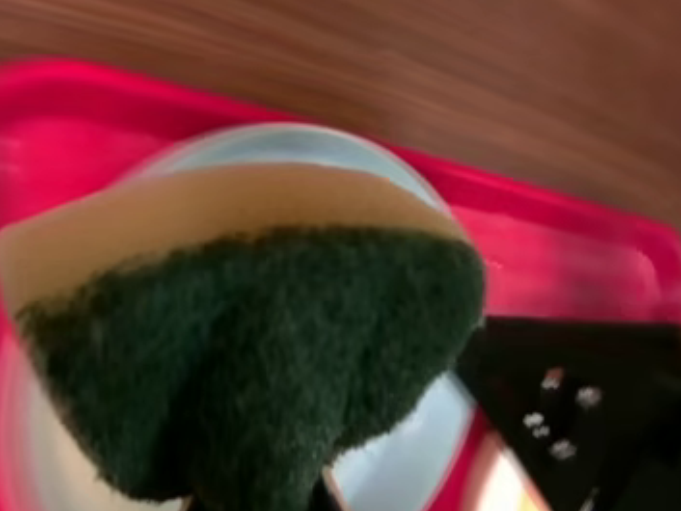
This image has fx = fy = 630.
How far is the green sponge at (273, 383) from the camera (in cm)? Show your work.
True span ≈ 3.2 cm
Edges: (233, 236), (307, 505)
Span in the image = √((307 - 233)² + (505 - 236)²) = 279 px
Distance = focal length × true span / span in the image = 630 × 3.2 / 279 = 7.2 cm
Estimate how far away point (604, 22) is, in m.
0.305
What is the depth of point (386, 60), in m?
0.243
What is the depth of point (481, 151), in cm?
27.6
